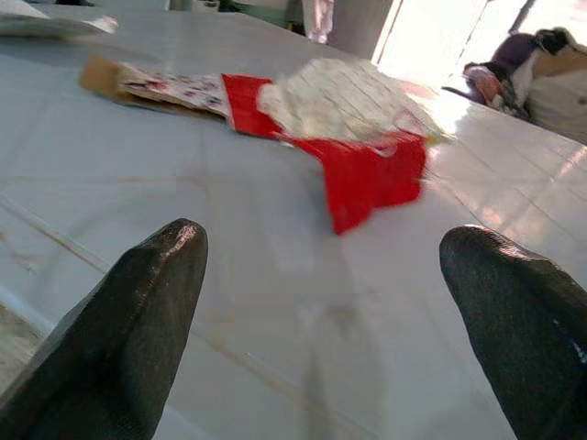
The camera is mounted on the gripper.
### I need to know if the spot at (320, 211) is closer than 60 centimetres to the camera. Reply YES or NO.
YES

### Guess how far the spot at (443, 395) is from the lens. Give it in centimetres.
I'd say 14.6 centimetres.

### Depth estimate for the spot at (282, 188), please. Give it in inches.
The depth is 9.4 inches.

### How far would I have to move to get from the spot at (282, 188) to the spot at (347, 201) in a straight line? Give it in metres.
Close to 0.044 metres.

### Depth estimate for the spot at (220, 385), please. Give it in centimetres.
The camera is 12.7 centimetres from the spot at (220, 385).

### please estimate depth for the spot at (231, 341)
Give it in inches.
It's 5.6 inches away.

